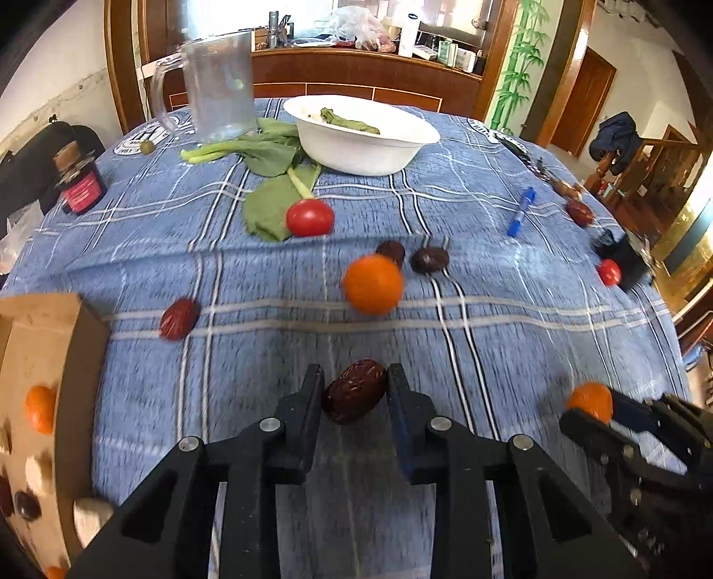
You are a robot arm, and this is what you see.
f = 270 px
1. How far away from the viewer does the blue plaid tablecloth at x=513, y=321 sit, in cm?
16.7 centimetres.
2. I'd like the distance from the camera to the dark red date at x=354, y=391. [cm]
10.8 centimetres.
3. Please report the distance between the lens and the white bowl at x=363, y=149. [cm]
20.4 centimetres.
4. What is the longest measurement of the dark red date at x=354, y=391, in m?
0.033 metres.
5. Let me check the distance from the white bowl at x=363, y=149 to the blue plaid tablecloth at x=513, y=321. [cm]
17.7 centimetres.
